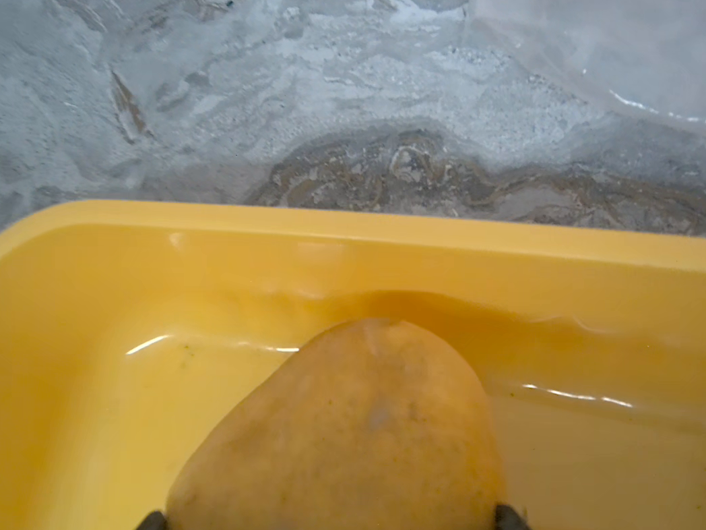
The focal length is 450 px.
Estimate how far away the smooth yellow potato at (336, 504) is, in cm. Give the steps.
True size ≈ 6.4 cm
Edges: (168, 504), (496, 504)
Size in the image = 496 - 168 = 328 px
Depth = focal length · true size / size in the image = 450 · 6.4 / 328 = 8.8 cm
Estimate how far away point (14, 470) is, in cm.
15.8
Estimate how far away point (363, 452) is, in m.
0.085
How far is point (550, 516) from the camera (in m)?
0.150
